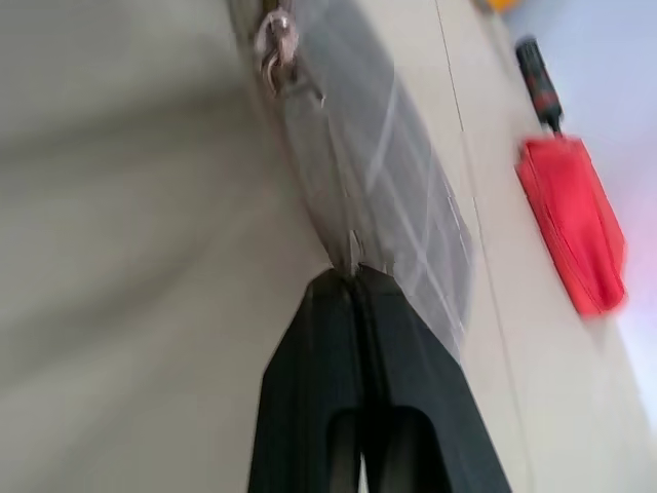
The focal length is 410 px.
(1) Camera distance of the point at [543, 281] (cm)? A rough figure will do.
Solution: 39 centimetres.
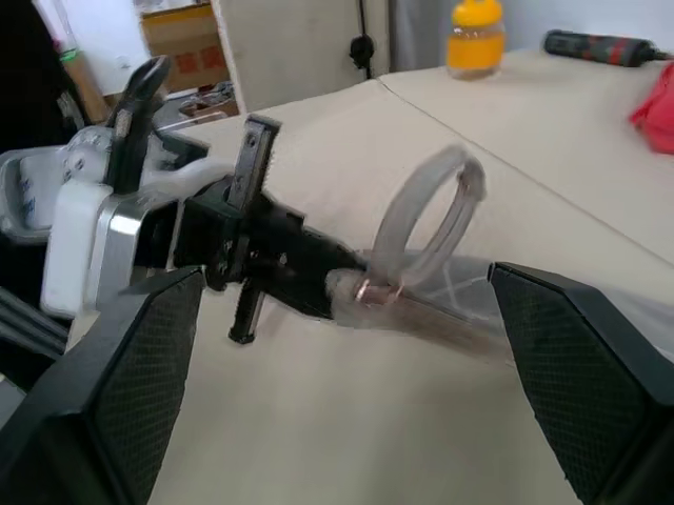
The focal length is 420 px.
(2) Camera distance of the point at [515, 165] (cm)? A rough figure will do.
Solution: 41 centimetres.
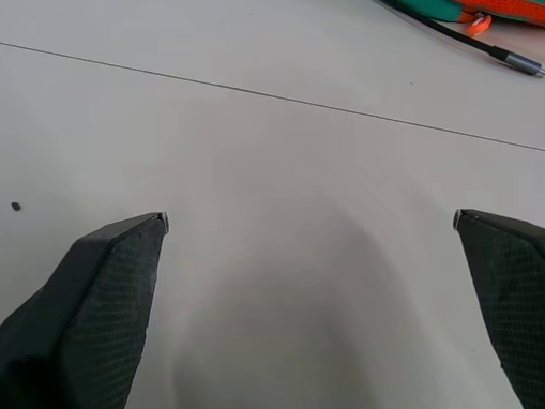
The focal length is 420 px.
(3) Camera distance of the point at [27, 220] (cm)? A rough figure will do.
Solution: 12 centimetres.
